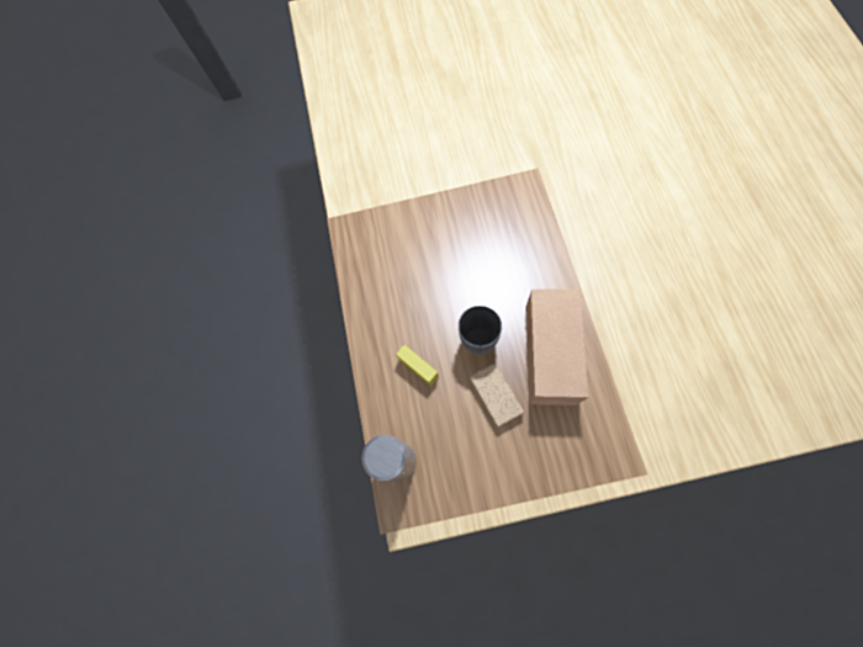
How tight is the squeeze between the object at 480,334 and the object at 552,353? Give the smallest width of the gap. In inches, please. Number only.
1.6
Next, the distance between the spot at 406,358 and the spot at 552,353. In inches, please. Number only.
8.2
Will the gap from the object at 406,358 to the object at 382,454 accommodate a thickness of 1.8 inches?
yes
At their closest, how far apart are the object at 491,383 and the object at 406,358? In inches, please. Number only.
1.8
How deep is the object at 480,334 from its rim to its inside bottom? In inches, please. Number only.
3.1
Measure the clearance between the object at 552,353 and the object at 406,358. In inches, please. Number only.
5.2
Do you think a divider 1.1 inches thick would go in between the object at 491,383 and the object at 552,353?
no
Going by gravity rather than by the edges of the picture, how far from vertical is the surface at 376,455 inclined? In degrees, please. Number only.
90
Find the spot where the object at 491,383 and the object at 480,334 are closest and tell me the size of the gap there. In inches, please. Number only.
0.7
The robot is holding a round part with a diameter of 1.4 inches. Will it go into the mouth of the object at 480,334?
yes
